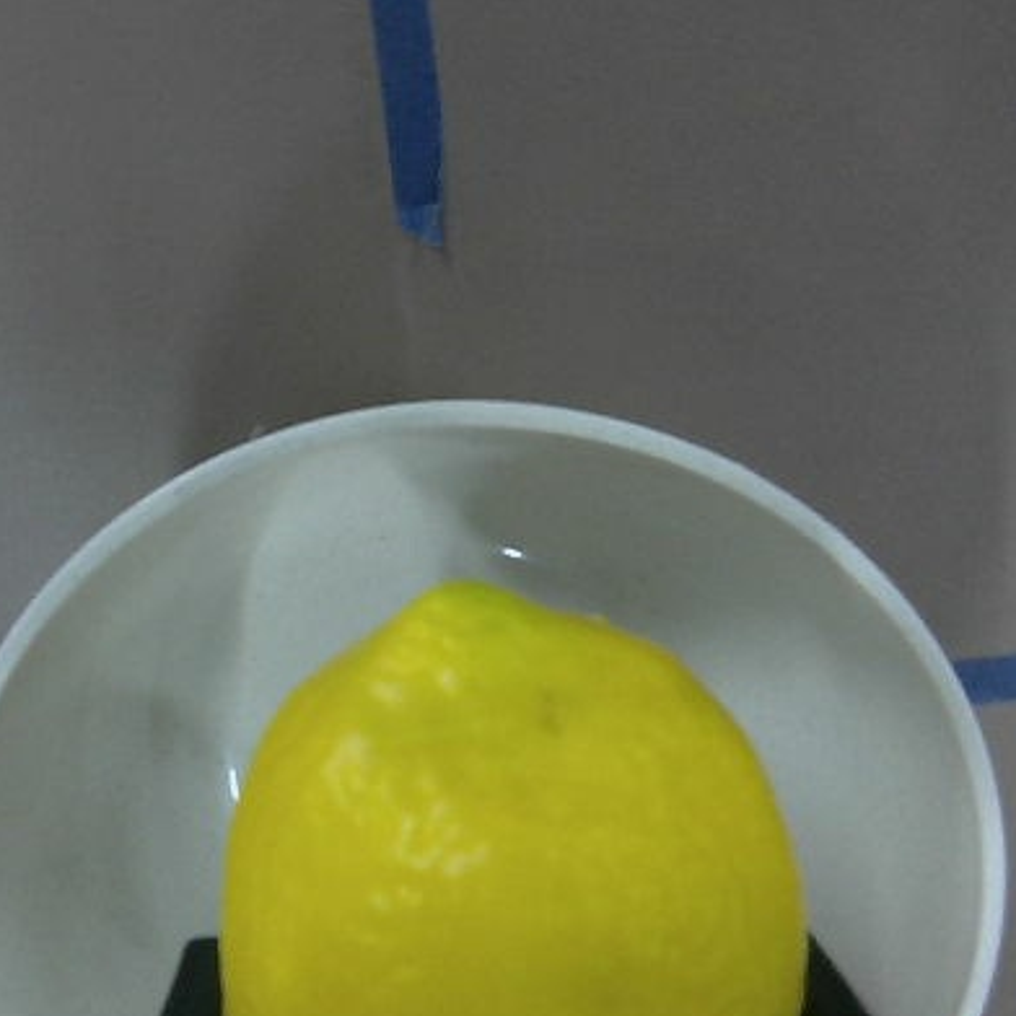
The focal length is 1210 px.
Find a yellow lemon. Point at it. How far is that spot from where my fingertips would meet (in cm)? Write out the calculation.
Where the fingertips would meet: at (495, 991), depth ≈ 16.0 cm
Yellow lemon: at (514, 913), depth ≈ 12.8 cm
Forward = object depth - fingertip depth = 12.8 - 16.0 = -3.2 cm
Right of the fingertips ≈ 0.0 cm
Down from the fingertips ≈ -2.0 cm
Total distance = sqrt(forward^2 + right^2 + down^2) = sqrt((-3.2)^2 + 0.0^2 + (-2.0)^2) = 3.8 cm
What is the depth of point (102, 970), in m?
0.199
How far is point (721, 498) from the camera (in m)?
0.160
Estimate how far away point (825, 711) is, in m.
0.194
